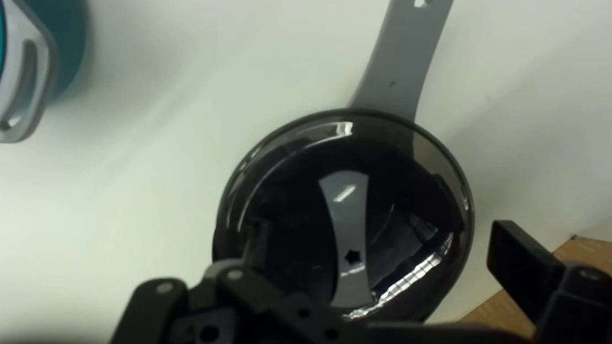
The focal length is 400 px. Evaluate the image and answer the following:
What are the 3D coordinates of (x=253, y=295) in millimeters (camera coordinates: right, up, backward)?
(-14, -32, -104)

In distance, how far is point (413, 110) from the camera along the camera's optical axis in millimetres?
176

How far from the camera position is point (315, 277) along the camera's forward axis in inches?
6.92

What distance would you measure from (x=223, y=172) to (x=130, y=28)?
97 millimetres

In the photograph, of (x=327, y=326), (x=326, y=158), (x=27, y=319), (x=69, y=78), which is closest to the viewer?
(x=327, y=326)

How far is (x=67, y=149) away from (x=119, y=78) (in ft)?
0.182

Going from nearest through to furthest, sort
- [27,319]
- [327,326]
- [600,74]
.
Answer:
[327,326] → [600,74] → [27,319]

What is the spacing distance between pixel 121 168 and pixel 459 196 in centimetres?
19.6

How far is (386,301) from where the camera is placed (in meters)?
0.178

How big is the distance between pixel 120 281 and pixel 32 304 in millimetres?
63

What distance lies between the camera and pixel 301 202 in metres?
0.171

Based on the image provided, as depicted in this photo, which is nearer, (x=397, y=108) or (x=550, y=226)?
(x=397, y=108)

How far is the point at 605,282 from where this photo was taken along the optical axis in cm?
11.1

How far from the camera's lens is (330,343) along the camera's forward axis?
0.082 m

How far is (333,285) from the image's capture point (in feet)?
0.579

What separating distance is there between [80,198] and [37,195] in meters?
0.026

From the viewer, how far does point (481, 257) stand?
0.916ft

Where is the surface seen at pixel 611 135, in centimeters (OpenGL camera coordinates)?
(19.5, 2.3, -26.0)

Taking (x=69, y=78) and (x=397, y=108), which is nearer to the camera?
(x=397, y=108)

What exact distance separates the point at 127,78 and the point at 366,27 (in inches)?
5.58

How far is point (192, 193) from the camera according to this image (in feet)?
0.841

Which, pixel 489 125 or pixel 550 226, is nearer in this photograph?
pixel 489 125

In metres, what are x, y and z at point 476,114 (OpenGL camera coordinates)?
(0.106, 0.035, -0.253)
